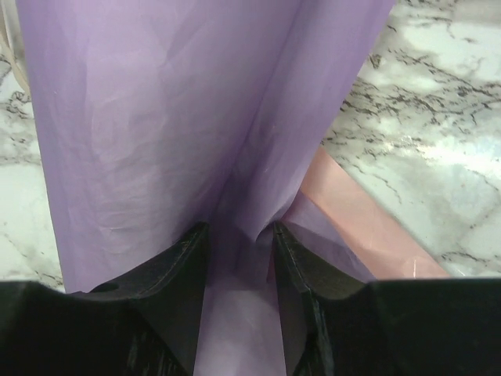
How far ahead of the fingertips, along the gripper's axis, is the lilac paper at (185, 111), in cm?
2.3 cm.
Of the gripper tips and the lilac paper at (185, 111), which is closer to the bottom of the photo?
The gripper tips.
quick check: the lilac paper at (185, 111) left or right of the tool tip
Left.
